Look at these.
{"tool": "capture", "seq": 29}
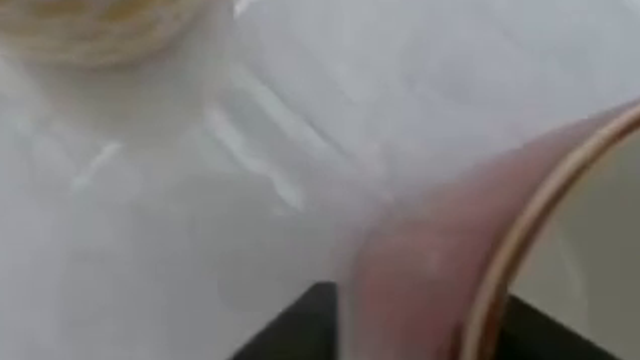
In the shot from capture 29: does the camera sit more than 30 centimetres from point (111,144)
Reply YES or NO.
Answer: NO
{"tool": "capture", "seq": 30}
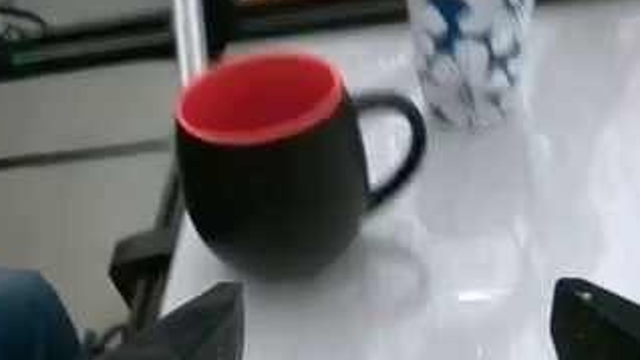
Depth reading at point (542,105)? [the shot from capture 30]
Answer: It's about 47 centimetres away.
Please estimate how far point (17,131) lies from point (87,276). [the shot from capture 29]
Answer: ~4 centimetres
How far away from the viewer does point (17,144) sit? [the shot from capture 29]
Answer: About 18 centimetres.
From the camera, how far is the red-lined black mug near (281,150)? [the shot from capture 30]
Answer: It's 30 centimetres away.
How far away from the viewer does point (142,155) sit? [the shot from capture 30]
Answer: 213 centimetres or so.
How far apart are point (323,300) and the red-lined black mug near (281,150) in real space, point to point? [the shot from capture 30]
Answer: They're about 10 centimetres apart.
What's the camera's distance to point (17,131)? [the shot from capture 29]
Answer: Estimated at 18 centimetres.
